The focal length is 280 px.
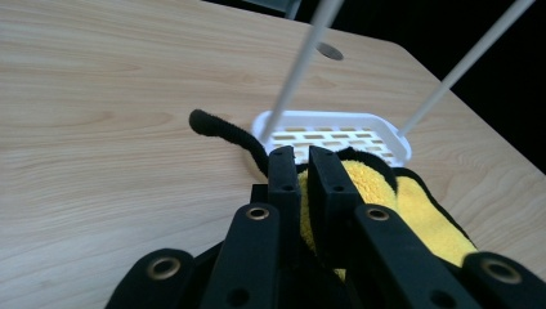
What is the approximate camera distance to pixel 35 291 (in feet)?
0.409

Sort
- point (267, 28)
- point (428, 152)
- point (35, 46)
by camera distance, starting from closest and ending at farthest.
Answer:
point (35, 46)
point (428, 152)
point (267, 28)

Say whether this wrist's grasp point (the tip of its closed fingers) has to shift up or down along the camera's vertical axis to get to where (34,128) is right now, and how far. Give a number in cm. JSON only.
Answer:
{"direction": "up", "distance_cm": 2.4}

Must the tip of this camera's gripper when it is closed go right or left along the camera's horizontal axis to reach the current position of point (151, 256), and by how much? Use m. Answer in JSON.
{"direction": "left", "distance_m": 0.035}

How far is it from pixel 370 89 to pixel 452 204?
18.6 centimetres

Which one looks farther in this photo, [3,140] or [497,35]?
[497,35]

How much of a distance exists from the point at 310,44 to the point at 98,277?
0.522ft

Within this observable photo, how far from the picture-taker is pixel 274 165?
91mm

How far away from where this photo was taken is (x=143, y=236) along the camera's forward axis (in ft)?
0.512

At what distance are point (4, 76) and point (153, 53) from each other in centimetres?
11.4

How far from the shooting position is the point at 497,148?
0.411 meters

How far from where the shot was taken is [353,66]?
16.77 inches

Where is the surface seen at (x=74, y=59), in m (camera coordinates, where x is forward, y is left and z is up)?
(0.226, 0.163, 0.078)

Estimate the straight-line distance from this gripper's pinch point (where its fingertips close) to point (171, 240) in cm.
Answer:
9.3

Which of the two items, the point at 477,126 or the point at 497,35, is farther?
the point at 477,126

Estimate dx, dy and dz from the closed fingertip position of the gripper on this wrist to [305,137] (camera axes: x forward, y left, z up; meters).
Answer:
(0.134, -0.019, 0.023)

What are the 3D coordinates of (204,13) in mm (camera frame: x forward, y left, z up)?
(366, 91, 186)

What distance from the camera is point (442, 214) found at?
249 millimetres

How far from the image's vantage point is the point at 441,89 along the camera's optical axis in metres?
0.238

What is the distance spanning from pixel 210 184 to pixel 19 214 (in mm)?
101

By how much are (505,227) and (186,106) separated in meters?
0.339

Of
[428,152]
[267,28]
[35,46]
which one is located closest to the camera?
[35,46]

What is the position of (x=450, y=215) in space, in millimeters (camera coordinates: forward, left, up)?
(253, -161, -55)

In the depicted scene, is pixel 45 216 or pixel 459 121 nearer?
pixel 45 216

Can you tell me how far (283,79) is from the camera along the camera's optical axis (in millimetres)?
326

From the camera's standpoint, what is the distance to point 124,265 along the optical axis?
14.3 cm

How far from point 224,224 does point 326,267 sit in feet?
0.359
